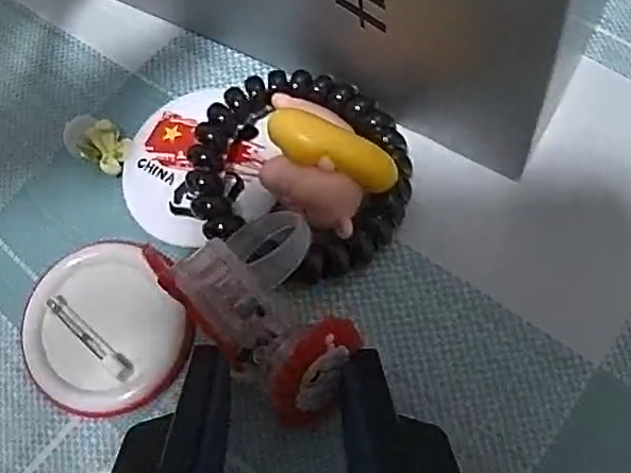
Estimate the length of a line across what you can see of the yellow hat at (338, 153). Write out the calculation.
Physical span: about 3.0 cm
Endpoints: (265, 120), (398, 180)
Apparent span = sqrt((398 - 265)^2 + (180 - 120)^2) = 146 px
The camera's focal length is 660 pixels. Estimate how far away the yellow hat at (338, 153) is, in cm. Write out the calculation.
Depth = focal length * physical span / apparent span = 660 * 3.0 / 146 = 13.6 cm
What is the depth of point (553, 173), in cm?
14.6
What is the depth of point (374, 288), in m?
0.140
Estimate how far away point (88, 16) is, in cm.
19.4
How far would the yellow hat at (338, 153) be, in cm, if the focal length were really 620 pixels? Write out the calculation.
Depth = focal length * physical span / apparent span = 620 * 3.0 / 146 = 12.7 cm
